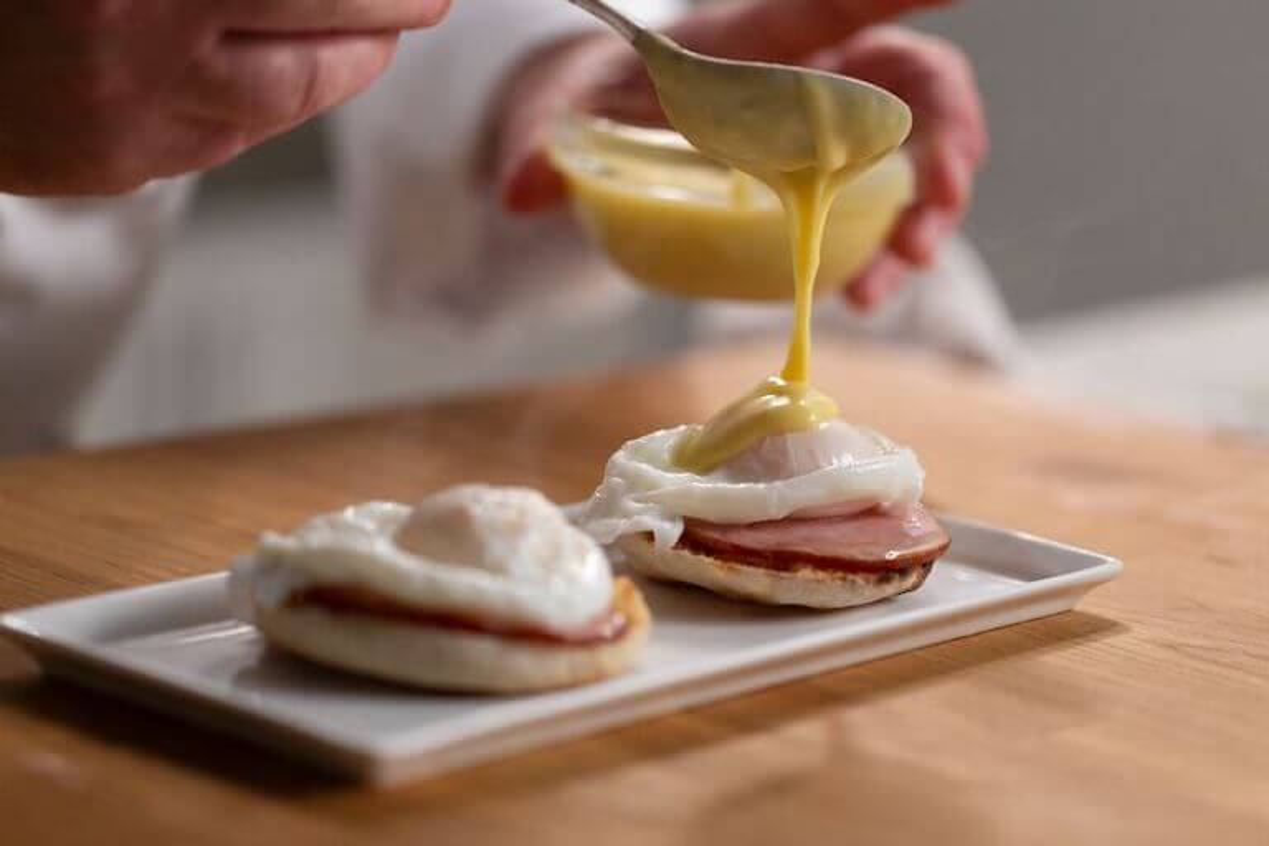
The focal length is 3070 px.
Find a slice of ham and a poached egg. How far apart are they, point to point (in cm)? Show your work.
Slice of ham: pixel (448, 618), depth ≈ 69.3 cm
Poached egg: pixel (445, 557), depth ≈ 70.9 cm
Difference in the image plane ≈ 1.3 cm
Depth difference = 70.9 − 69.3 = 1.6 cm
Straight-line distance = √(difference in the image plane² + depth difference²) = √(1.3² + 1.6²) = 2.1 cm
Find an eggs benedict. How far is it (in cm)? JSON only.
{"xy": [445, 594], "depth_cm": 69.1}
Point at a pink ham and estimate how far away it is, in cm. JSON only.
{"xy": [825, 539], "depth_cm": 78.1}
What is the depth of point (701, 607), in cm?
78.3
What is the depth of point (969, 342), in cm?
132.4
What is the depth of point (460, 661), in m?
0.690
